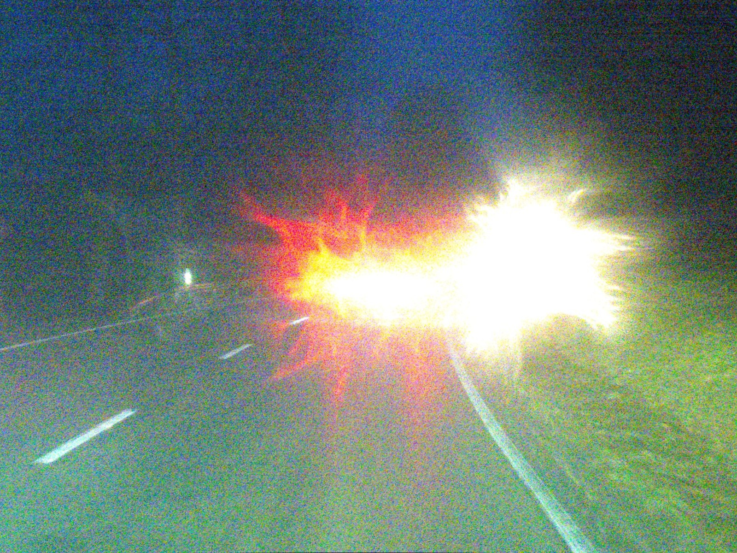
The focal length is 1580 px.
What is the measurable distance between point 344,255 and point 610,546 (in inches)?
788

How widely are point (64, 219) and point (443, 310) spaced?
28417mm

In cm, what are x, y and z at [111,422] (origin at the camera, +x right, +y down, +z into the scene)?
(-226, 128, 1388)

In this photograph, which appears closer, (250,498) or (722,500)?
(722,500)

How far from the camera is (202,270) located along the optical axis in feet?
158

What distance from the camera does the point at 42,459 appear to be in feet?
37.5

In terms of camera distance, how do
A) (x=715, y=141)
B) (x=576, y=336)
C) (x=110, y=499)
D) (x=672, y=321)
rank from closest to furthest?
(x=110, y=499), (x=672, y=321), (x=576, y=336), (x=715, y=141)

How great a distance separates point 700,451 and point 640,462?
1.33 meters

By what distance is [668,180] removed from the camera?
39.8 meters

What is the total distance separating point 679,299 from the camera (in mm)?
20127

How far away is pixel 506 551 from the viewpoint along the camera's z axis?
8.00 meters

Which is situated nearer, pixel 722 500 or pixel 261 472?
pixel 722 500

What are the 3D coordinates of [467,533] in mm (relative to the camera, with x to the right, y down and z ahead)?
(527, 1363, 8442)

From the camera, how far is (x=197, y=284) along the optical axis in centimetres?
4829

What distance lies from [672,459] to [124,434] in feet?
15.8

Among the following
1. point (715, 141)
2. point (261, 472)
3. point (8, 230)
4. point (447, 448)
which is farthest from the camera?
point (715, 141)

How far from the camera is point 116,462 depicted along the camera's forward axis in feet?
37.8

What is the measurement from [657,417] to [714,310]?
4588mm

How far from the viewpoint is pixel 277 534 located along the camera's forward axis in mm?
8513

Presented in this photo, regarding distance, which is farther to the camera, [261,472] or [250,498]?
[261,472]

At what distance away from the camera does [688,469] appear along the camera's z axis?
33.6 feet

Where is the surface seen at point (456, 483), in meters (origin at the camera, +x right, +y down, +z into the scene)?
(0.59, 1.37, 10.52)

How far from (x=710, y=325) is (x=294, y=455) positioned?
22.7 feet
